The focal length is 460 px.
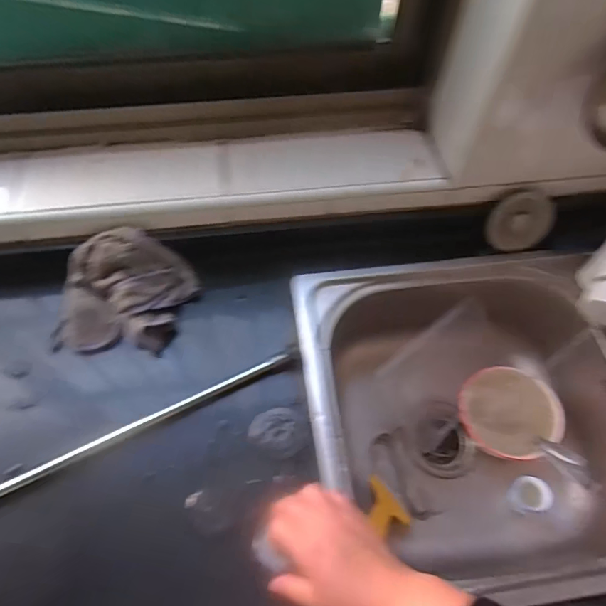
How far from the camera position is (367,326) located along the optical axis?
73.7cm

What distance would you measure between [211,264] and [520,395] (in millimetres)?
491

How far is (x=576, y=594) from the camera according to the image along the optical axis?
44.8cm

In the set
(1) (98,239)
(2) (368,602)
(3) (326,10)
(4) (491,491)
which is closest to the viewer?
(2) (368,602)

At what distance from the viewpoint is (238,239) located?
720 millimetres

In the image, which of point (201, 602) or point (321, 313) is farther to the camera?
point (321, 313)

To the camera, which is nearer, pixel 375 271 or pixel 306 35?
pixel 375 271

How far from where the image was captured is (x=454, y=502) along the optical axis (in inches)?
27.05

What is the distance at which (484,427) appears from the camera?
2.112 feet

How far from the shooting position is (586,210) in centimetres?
67.8

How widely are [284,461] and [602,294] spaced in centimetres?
41.9

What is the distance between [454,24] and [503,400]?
0.480 meters

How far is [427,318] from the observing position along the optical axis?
721 mm

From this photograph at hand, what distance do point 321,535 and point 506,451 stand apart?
35.1cm

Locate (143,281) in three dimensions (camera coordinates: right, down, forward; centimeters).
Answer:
(-19.4, -2.6, 56.3)

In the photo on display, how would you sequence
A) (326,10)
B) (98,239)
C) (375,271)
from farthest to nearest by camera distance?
(326,10), (375,271), (98,239)

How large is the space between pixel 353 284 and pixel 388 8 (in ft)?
1.106

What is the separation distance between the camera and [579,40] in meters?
0.499

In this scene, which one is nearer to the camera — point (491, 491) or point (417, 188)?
point (417, 188)

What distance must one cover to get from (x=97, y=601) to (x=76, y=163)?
1.643ft

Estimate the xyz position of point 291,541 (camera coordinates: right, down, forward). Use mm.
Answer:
(-10, 206, 401)

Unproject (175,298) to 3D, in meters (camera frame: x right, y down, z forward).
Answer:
(-0.159, -0.006, 0.576)

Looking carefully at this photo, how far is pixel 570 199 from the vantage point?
0.684m
